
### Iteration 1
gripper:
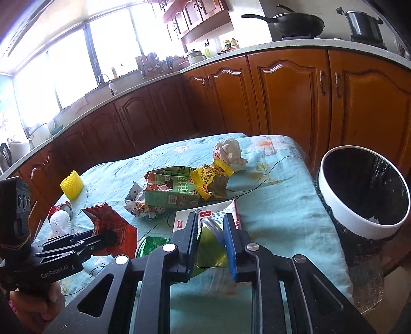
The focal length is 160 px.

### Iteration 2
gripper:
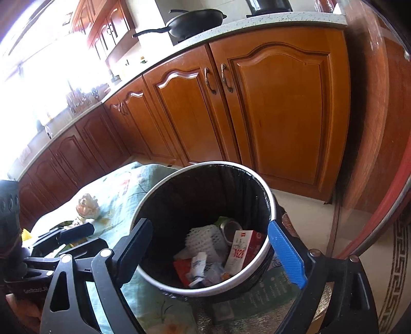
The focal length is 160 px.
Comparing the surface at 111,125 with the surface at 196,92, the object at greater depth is the surface at 111,125.
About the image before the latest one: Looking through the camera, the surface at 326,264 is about 0.12 m away.
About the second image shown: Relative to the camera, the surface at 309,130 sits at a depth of 0.45 m.
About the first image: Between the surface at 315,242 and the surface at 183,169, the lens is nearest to the surface at 315,242.
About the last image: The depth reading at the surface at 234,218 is 0.30 m.
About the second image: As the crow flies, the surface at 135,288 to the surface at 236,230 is 0.20 m.
